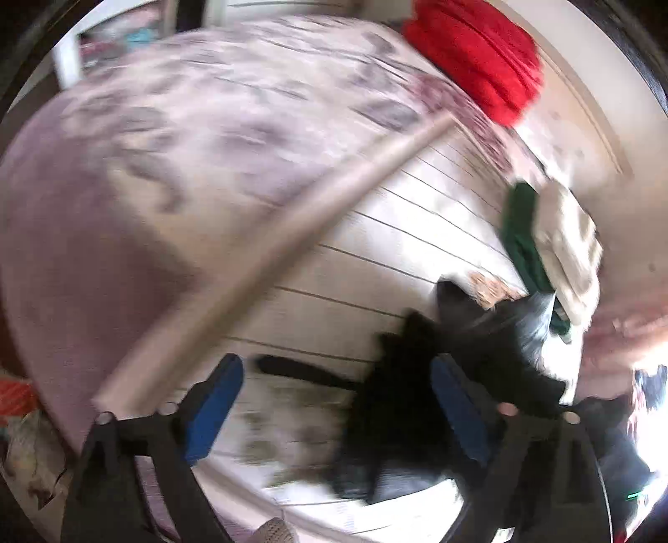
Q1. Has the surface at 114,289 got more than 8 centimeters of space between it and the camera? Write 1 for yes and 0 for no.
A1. 1

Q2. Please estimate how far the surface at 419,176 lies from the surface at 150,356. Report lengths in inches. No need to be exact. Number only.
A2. 18

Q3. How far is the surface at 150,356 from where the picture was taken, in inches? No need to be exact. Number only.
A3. 7

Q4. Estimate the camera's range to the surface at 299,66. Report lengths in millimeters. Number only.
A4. 370

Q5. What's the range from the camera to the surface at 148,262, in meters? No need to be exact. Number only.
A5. 0.21

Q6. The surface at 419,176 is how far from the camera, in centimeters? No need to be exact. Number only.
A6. 39

